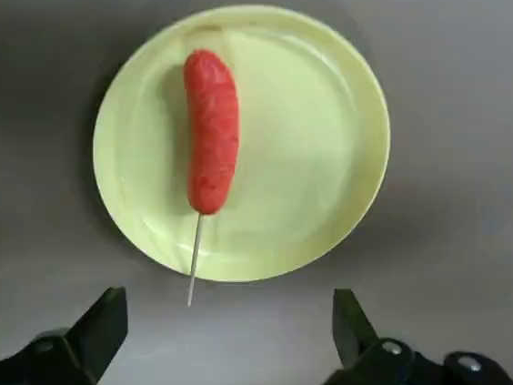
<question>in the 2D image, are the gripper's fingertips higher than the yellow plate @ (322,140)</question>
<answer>no</answer>
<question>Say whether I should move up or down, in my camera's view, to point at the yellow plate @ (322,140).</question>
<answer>up</answer>
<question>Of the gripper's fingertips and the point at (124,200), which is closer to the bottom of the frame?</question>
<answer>the gripper's fingertips</answer>
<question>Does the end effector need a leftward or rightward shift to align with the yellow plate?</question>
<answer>right</answer>
